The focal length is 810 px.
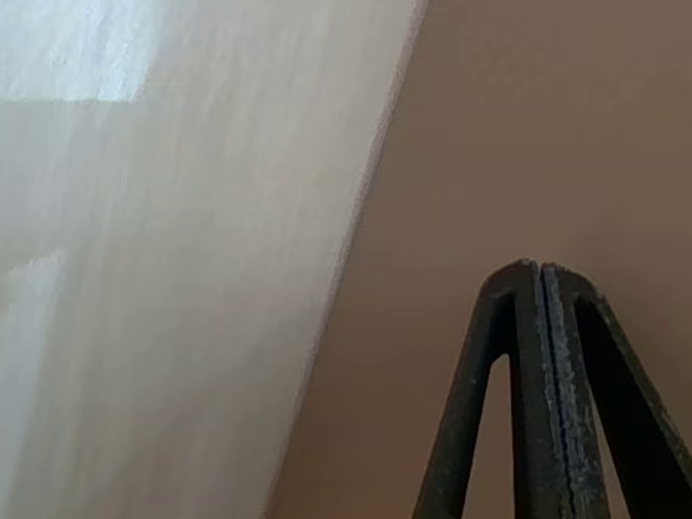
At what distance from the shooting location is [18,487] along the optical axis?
0.155 meters

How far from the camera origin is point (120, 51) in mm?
141

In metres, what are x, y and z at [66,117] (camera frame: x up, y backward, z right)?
(0.022, -0.140, -0.044)

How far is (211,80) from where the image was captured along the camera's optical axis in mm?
152

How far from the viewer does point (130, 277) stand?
0.155 metres

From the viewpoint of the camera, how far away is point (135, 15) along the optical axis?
14.1cm

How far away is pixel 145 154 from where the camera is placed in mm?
149

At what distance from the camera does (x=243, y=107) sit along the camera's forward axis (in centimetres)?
15.7

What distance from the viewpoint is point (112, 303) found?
0.508ft

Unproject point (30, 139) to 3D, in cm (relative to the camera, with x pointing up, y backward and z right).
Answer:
(1.8, -13.8, -4.9)

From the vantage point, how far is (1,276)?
0.142 meters

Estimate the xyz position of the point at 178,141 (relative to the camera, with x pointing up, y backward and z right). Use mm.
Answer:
(20, -152, -29)
